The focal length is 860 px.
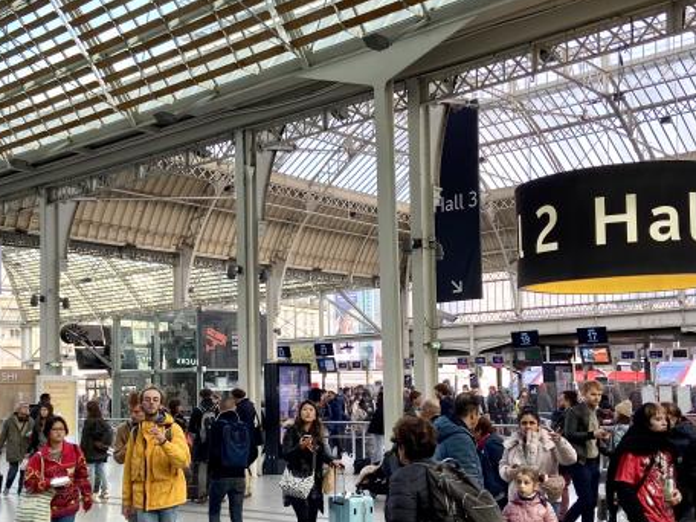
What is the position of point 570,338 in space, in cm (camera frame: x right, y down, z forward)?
(963, 336, 3718)

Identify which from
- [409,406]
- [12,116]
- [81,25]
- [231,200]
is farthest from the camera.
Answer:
[231,200]

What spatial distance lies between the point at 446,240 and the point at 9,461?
7.71 meters

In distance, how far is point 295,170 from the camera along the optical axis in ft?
109

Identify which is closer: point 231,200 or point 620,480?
point 620,480

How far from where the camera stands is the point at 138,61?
1536cm

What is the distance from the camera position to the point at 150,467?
242 inches

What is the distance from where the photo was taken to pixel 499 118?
3216cm

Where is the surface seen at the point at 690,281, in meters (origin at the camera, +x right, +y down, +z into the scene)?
(3.13, 0.19, 7.87)

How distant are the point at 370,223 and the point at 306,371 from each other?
22417 mm

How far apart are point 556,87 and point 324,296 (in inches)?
858

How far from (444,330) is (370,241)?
5458 millimetres

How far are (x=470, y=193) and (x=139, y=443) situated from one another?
8673 millimetres

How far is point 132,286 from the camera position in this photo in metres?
45.2

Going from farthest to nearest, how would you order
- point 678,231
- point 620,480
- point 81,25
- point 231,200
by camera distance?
1. point 231,200
2. point 81,25
3. point 678,231
4. point 620,480

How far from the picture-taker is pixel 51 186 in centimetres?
2029

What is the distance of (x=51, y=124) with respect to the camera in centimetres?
1826

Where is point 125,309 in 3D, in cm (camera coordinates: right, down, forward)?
(-1209, 264, 4665)

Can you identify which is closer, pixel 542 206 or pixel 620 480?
pixel 620 480

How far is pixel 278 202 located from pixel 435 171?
19760 millimetres

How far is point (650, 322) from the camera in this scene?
34.4 m

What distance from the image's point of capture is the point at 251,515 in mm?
11207

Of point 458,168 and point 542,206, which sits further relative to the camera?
point 458,168
